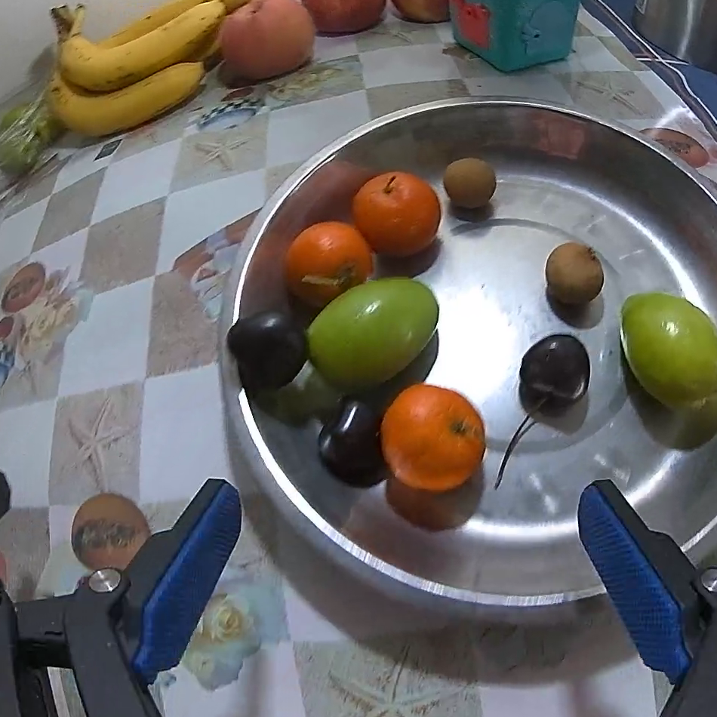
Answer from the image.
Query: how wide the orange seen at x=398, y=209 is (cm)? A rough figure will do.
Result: 4
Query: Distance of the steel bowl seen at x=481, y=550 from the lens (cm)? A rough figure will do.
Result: 15
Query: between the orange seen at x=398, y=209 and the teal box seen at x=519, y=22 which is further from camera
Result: teal box
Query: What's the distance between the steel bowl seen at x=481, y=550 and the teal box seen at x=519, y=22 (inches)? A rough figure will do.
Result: 12
